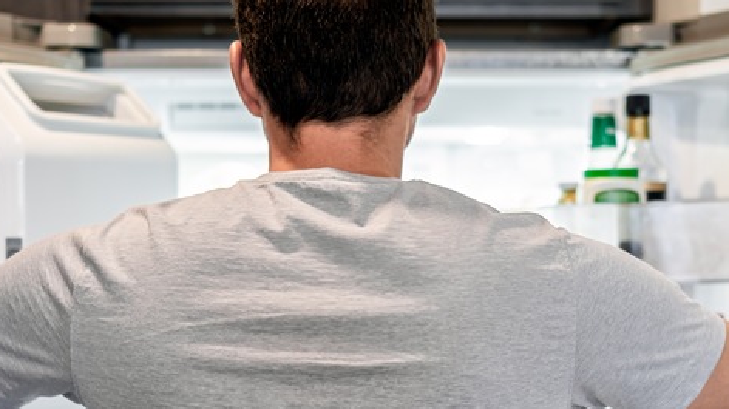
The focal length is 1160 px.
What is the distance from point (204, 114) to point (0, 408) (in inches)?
30.7

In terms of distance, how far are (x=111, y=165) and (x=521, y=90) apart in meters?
0.61

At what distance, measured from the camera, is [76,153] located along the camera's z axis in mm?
1398

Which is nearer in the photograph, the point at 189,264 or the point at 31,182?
the point at 189,264

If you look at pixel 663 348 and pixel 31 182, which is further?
pixel 31 182

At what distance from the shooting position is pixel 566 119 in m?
1.75

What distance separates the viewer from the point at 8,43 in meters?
1.51

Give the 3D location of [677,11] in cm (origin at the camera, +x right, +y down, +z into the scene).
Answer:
(46, -28, 174)

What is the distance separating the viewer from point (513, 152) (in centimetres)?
183

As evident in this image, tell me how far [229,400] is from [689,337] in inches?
15.0

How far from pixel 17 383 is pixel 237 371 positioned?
0.23 meters

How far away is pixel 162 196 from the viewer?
5.14 ft

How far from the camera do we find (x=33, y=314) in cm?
93

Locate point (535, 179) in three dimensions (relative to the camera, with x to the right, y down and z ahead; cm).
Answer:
(27, -4, 183)

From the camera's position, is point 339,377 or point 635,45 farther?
point 635,45

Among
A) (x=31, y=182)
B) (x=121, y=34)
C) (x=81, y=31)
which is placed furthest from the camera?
(x=121, y=34)

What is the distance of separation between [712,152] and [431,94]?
0.75 metres

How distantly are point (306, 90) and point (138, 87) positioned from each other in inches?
32.8

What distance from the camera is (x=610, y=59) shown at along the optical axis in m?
1.64

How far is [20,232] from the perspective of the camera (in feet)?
4.34

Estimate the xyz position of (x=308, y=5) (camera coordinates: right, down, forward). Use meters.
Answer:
(-0.04, -0.15, 0.90)

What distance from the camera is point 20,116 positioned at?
4.41ft

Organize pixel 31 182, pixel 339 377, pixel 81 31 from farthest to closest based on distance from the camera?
pixel 81 31
pixel 31 182
pixel 339 377
